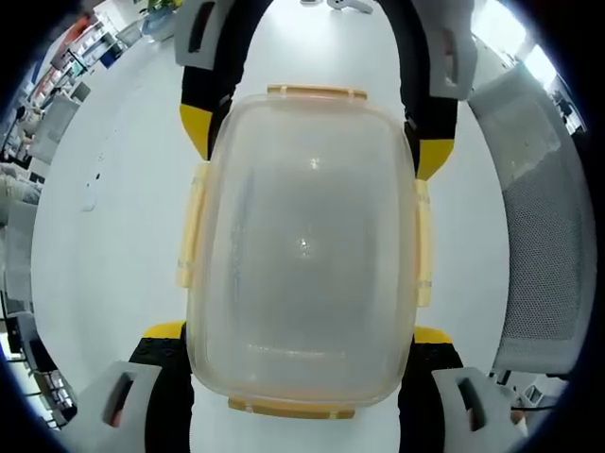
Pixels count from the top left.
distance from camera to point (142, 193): 0.169 meters.
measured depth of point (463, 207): 0.158 meters.
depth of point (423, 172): 0.087 meters.
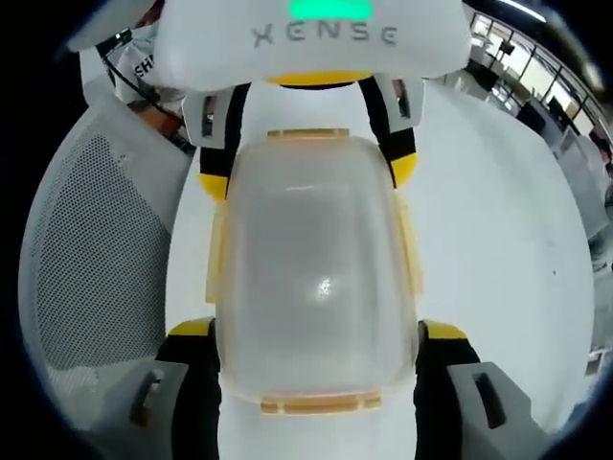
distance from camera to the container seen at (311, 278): 0.097 meters.
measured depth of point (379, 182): 0.120 meters.
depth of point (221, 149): 0.097 meters.
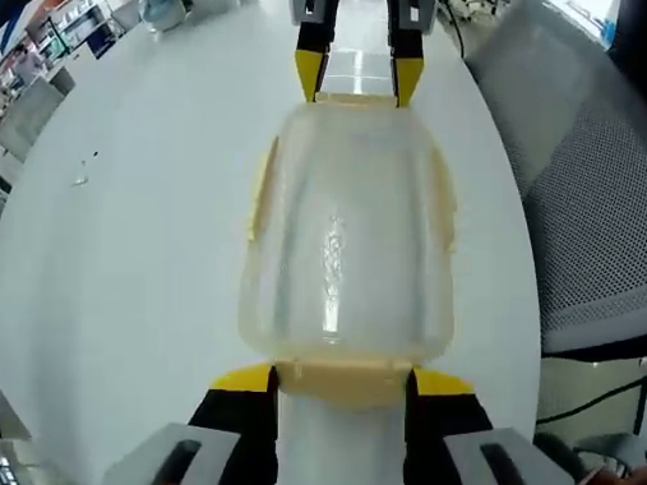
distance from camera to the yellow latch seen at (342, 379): 0.108 meters.
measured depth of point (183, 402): 0.179 meters.
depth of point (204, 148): 0.276 meters.
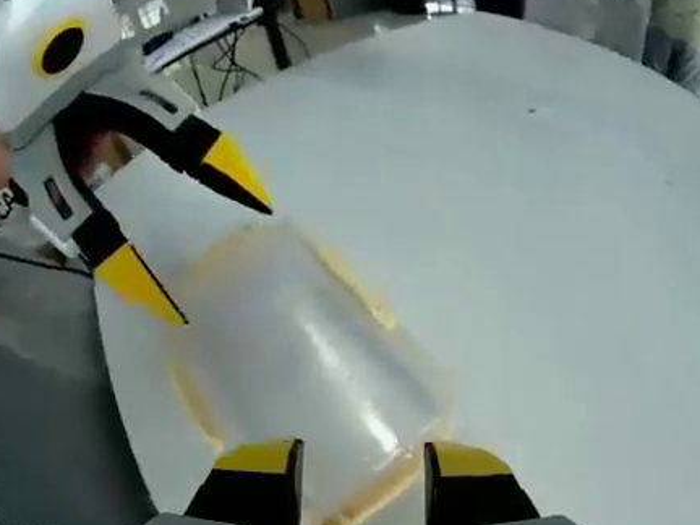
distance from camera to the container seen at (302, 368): 0.237 meters.
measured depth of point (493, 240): 0.274 meters.
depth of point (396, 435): 0.196 meters.
